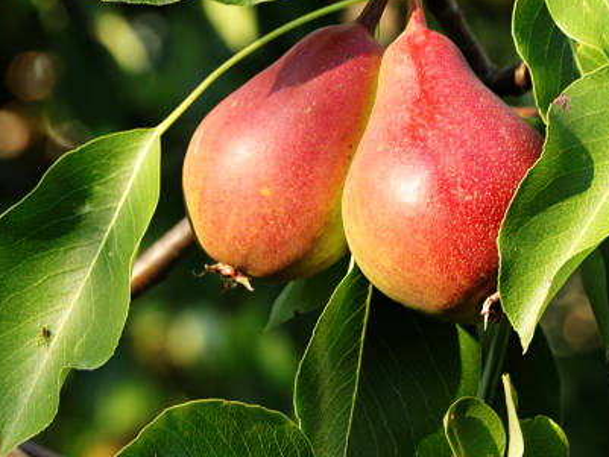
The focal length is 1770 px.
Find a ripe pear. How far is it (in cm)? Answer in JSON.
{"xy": [433, 176], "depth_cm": 51.4}
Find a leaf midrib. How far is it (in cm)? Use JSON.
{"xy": [82, 284], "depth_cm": 56.3}
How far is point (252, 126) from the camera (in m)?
0.549
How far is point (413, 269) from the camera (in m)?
0.520
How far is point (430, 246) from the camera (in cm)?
51.5
